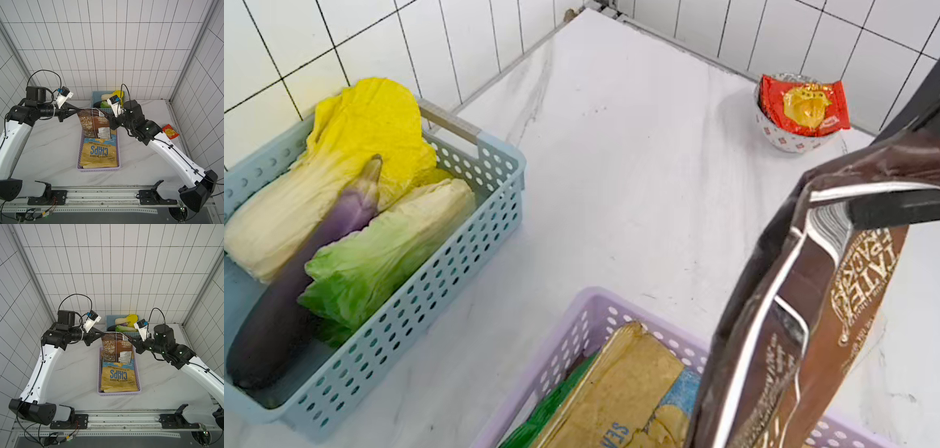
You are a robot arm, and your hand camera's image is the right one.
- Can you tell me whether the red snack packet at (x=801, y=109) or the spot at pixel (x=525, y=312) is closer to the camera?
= spot at pixel (x=525, y=312)
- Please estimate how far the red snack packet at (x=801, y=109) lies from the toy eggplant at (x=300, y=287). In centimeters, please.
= 56.1
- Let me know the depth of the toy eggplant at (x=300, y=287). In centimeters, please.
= 49.1
